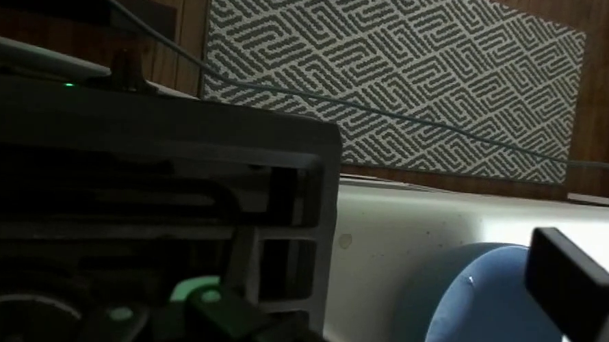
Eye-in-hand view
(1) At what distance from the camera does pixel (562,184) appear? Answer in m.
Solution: Its depth is about 2.194 meters.
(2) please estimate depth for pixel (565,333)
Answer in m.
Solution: About 0.137 meters.
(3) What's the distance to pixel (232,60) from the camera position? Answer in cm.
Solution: That's 138.4 centimeters.
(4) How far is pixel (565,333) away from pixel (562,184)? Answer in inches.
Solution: approx 90.9 inches
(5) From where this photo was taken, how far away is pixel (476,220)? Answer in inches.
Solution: Estimated at 19.1 inches.
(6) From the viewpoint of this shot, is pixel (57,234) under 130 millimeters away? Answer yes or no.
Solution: no
